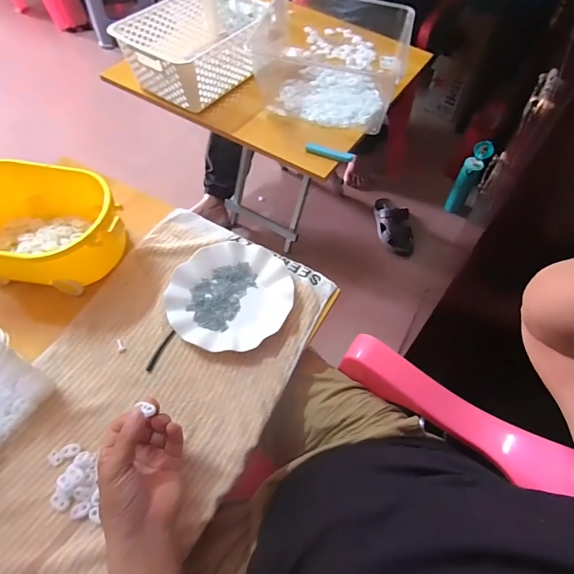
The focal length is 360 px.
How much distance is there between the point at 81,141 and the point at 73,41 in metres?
0.50

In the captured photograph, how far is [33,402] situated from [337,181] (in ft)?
3.72

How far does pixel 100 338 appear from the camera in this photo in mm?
553

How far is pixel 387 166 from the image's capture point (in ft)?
4.57

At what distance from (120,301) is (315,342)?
0.53m

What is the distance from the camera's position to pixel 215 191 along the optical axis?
1.27m

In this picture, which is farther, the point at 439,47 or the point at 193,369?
the point at 439,47

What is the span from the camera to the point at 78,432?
47.1cm

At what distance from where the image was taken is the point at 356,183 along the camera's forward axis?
1435 millimetres

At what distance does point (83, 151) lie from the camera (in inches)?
88.60

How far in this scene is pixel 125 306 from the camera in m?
0.59

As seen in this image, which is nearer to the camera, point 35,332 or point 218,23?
point 35,332

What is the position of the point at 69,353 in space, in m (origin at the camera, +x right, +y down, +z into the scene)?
(-0.299, 0.095, 0.538)

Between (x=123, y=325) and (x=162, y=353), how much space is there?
0.275ft

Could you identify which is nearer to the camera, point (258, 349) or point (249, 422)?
point (249, 422)

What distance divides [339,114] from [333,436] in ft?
2.22

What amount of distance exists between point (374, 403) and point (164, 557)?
321 mm

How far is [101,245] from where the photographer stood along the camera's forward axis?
0.53 m

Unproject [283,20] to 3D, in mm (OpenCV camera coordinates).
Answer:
(-1, -620, 892)

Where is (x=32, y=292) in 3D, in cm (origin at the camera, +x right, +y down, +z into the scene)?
(-43.5, 1.4, 68.4)

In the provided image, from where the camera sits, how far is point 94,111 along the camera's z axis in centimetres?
225.4

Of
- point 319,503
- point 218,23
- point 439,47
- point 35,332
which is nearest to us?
point 319,503

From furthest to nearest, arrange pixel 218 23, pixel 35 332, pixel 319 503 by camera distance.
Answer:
1. pixel 218 23
2. pixel 35 332
3. pixel 319 503
